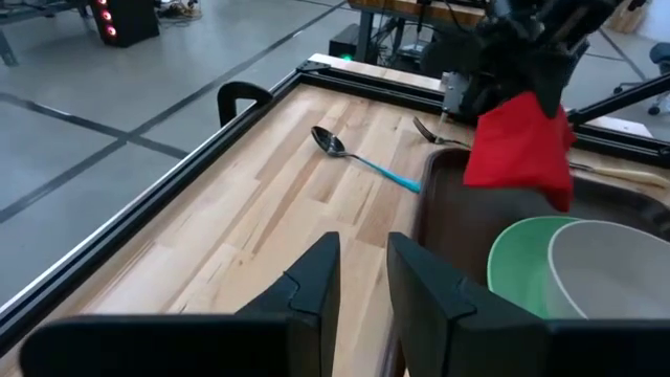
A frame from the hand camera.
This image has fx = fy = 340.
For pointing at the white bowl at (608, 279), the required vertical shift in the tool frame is down.
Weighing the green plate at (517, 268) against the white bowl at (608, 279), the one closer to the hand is the green plate.
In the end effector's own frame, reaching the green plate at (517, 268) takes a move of 0.193 m right, 0.157 m down and 0.234 m forward.
